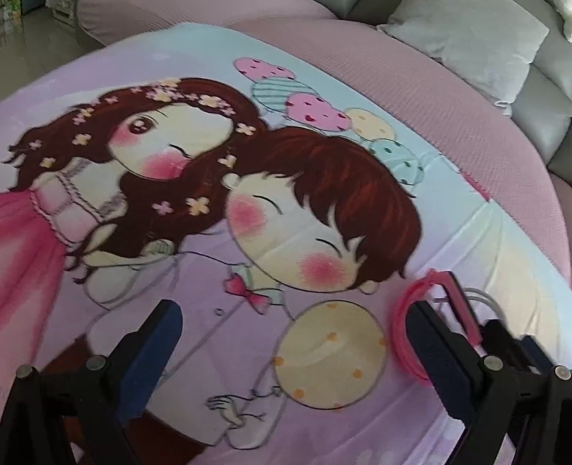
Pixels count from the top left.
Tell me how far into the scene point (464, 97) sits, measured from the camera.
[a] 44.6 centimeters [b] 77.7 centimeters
a

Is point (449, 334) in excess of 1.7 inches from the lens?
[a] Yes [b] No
a

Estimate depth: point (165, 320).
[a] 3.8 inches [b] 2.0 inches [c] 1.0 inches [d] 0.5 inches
a

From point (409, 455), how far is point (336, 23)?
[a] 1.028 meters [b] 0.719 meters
b

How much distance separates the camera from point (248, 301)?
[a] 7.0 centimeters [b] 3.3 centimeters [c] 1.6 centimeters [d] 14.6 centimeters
d

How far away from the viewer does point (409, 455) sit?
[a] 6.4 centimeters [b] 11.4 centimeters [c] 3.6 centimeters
b

